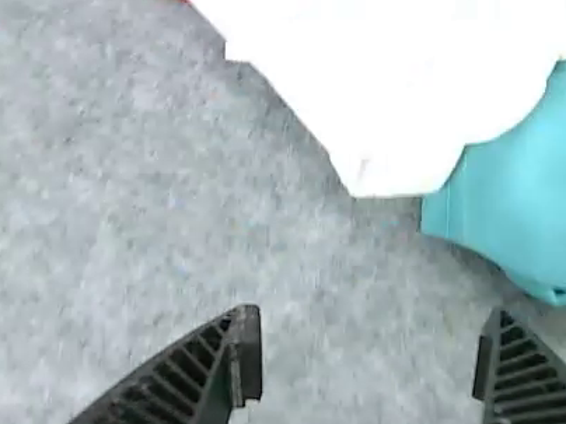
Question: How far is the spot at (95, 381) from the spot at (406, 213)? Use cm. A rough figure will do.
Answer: 12 cm.

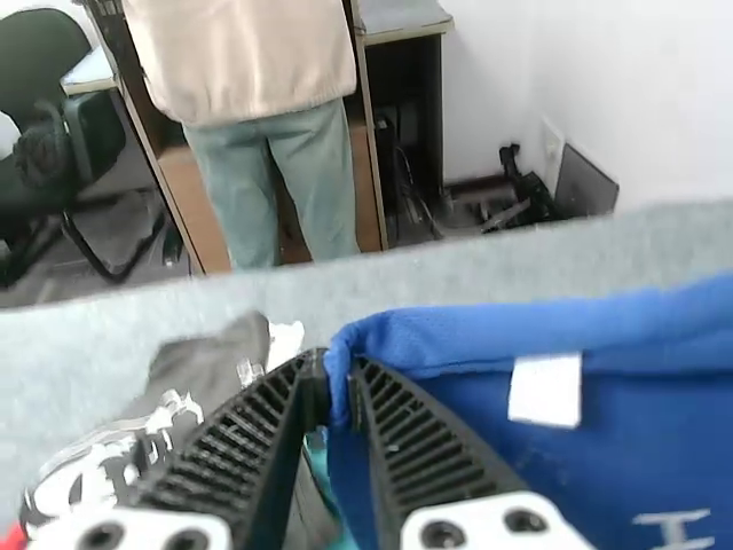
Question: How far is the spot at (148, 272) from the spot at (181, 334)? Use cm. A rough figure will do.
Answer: 143 cm.

